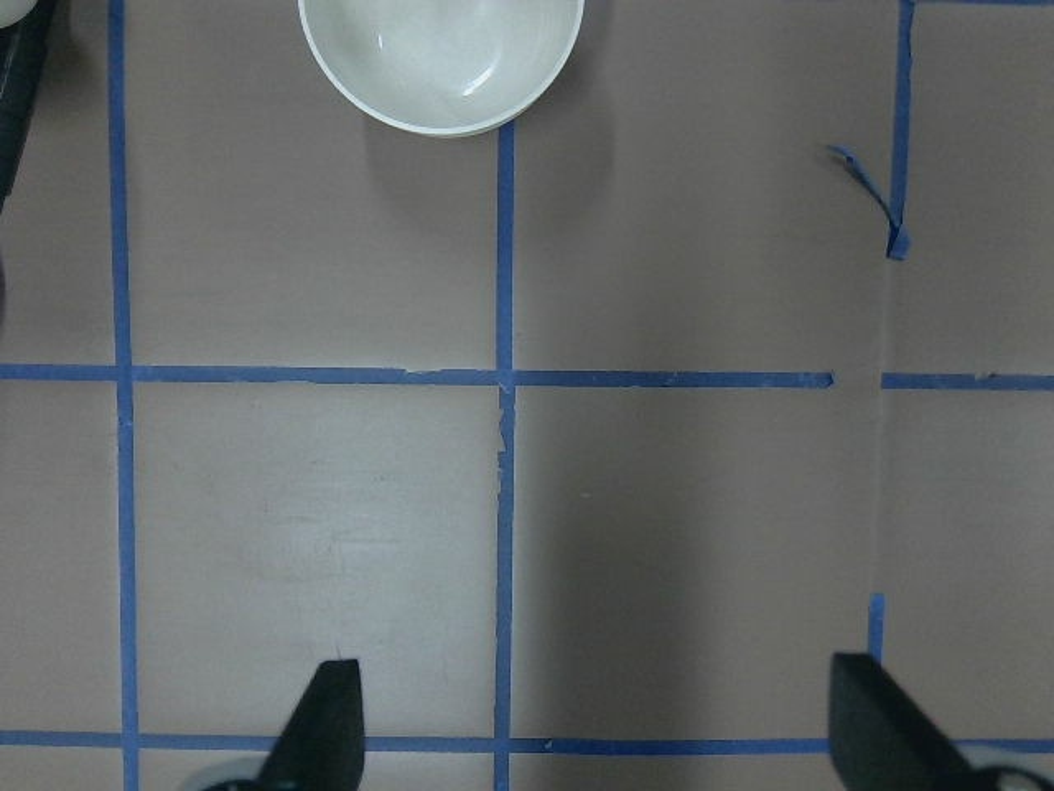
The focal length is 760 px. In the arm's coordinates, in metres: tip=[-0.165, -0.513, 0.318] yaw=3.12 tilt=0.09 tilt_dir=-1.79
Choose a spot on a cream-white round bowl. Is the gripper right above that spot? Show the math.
Cream-white round bowl: pixel (433, 66)
Going straight down, the gripper lands at: (546, 477)
Offset right in the image ≈ -0.063 m
Offset up in the image ≈ 0.254 m
Image right, in the arm's axes = (cos(yaw), sin(yaw)) = (cos(3.12), sin(3.12)) = (-1.000, 0.022)
Image up, in the arm's axes = (-sin(yaw), cos(yaw)) = (-0.022, -1.000)
Move = offset right × image right + offset up × image up = -0.063 × (-1.000, 0.022) + 0.254 × (-0.022, -1.000) = (0.057, -0.255) m
Goal = tip + move = (-0.165, -0.513) + (0.057, -0.255) = (-0.108, -0.768) m
Length of the move = √(0.057² + (-0.255)²) = 0.261 m
Lined up (within 0.02 m)? 0.261 ≥ 0.02, so no
